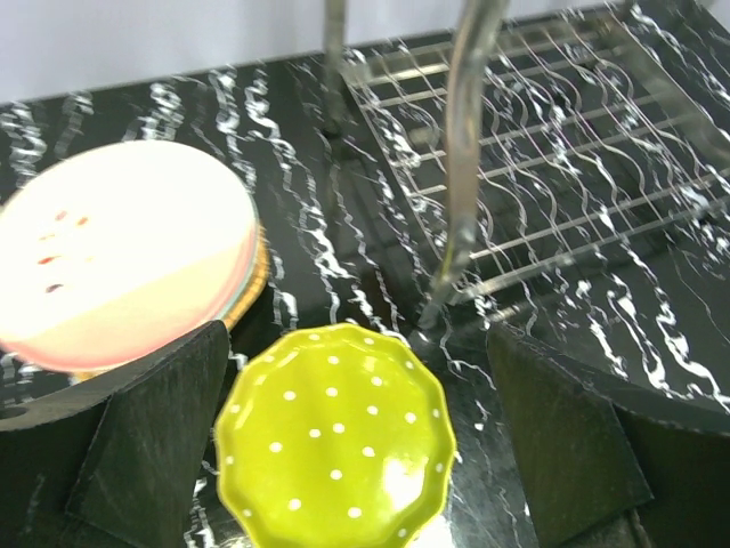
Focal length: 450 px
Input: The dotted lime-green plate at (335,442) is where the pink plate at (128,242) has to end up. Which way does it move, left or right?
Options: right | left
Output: right
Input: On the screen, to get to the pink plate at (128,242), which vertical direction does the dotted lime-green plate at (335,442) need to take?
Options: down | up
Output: up
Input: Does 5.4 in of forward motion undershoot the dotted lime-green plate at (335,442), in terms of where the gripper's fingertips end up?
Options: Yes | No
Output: No
